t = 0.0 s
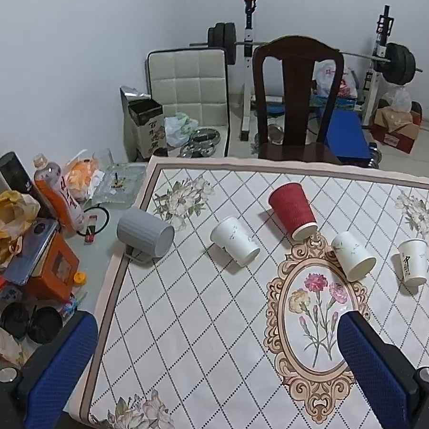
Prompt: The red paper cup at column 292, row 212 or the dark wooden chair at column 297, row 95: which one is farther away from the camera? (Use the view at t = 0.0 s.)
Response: The dark wooden chair

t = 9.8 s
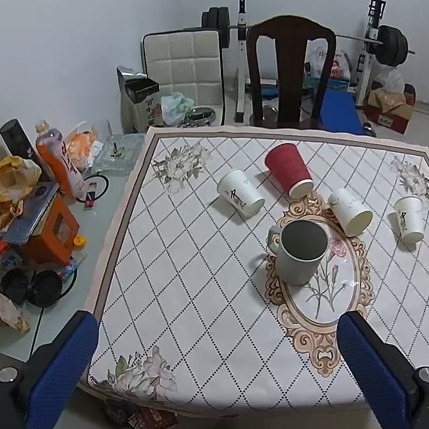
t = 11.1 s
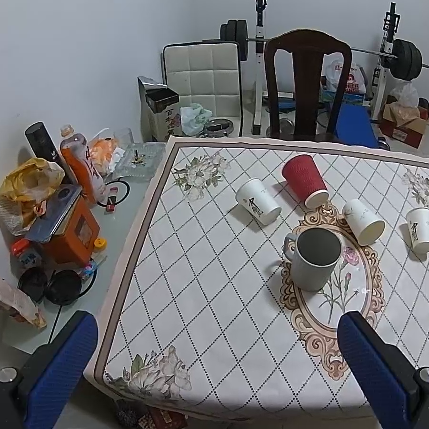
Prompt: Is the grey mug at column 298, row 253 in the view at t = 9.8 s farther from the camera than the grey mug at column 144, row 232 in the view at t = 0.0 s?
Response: No

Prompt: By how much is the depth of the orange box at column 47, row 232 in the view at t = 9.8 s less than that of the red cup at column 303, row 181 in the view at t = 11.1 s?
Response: 0.132 m

